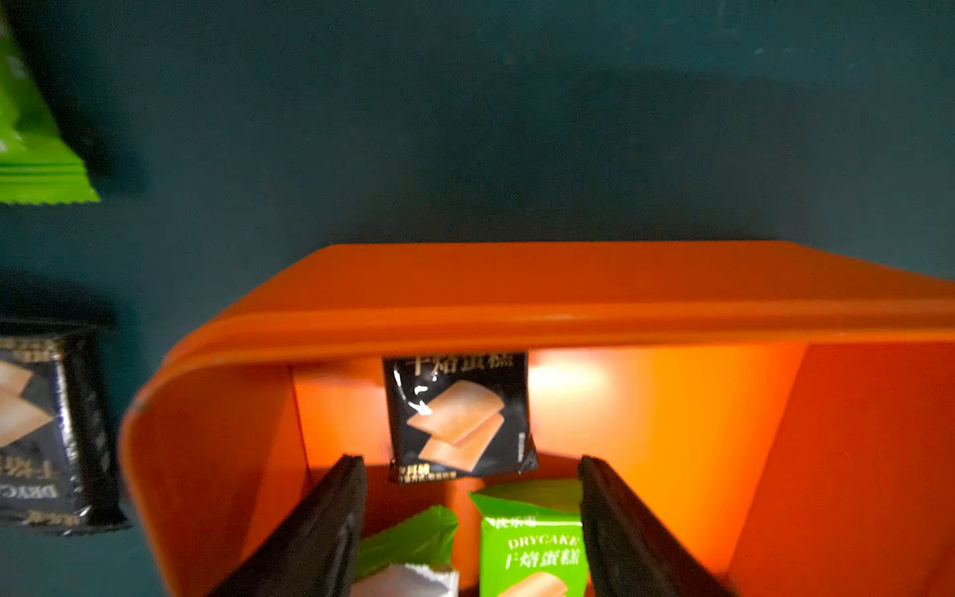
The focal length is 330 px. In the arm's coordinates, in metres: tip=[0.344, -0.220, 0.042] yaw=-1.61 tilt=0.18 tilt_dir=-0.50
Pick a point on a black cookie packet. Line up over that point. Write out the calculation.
Black cookie packet: pixel (460, 418)
Spot straight below the gripper: (472, 460)
Error right in the picture: about -0.004 m
Error up in the picture: about 0.013 m
Picture right, in the arm's axes = (cos(yaw), sin(yaw)) = (cos(-1.61), sin(-1.61)) = (-0.039, -0.999)
Picture up, in the arm's axes = (-sin(yaw), cos(yaw)) = (0.999, -0.039)
Move = error right * picture right + error up * picture up = -0.004 * (-0.039, -0.999) + 0.013 * (0.999, -0.039) = (0.013, 0.003) m
New position = tip + move = (0.344, -0.220) + (0.013, 0.003) = (0.357, -0.217) m
Distance to move = sqrt(0.013^2 + 0.003^2) = 0.013 m
Lined up already (within 0.02 m)? 0.013 < 0.02, so yes
